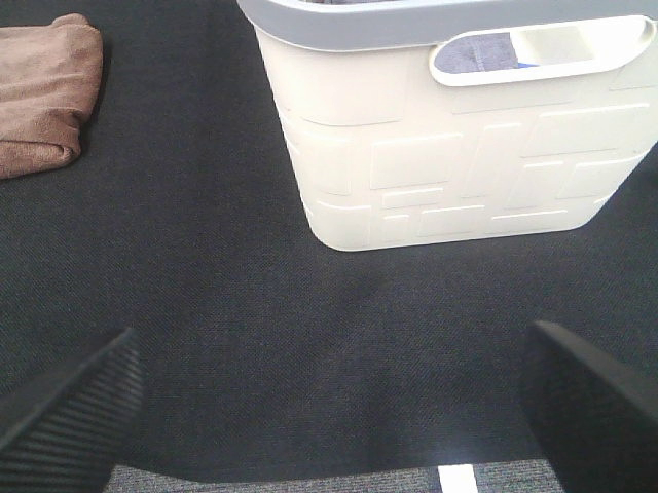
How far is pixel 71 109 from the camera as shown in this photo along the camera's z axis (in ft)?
1.488

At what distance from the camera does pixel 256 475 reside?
1.005 feet

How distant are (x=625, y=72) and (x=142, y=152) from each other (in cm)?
36.6

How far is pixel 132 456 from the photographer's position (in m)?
0.314

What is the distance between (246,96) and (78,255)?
8.05 inches

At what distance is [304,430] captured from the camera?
0.319 meters

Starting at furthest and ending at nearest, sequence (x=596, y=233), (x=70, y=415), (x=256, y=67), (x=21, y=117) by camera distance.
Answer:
1. (x=256, y=67)
2. (x=21, y=117)
3. (x=596, y=233)
4. (x=70, y=415)

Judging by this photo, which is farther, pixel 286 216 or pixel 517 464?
pixel 286 216

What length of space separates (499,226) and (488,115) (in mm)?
131

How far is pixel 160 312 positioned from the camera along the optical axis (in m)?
0.365

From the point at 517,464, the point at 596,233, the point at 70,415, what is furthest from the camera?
the point at 596,233

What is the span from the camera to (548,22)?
0.672 feet

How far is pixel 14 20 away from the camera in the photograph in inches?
22.25

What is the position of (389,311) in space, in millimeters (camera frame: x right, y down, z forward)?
(42, 58, 359)

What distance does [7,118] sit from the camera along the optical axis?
0.435m

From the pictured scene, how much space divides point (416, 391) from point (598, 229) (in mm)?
189

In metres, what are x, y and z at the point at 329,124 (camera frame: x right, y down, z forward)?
(0.000, -0.051, 0.253)

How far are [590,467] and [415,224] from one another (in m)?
0.269

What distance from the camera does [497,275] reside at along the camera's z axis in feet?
1.218

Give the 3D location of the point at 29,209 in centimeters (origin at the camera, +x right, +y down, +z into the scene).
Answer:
(-24.3, -1.6, 42.0)

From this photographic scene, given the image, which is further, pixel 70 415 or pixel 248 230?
pixel 248 230

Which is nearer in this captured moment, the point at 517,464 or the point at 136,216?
the point at 517,464

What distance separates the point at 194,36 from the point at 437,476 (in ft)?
1.514
